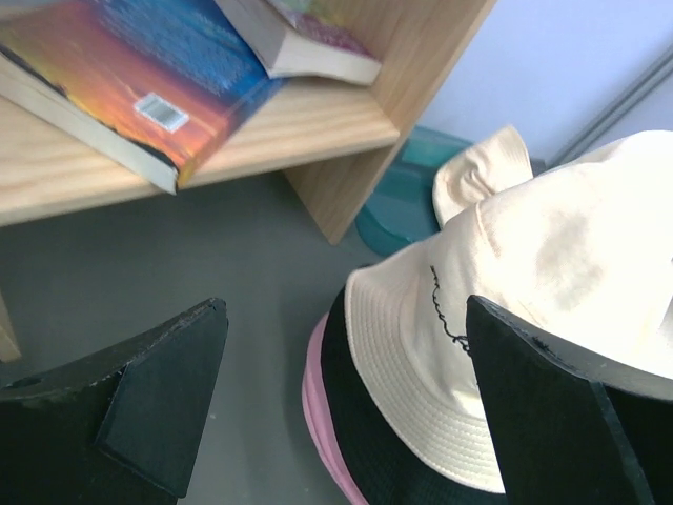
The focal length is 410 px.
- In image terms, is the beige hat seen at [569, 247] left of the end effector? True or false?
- false
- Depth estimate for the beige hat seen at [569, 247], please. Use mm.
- 218 millimeters
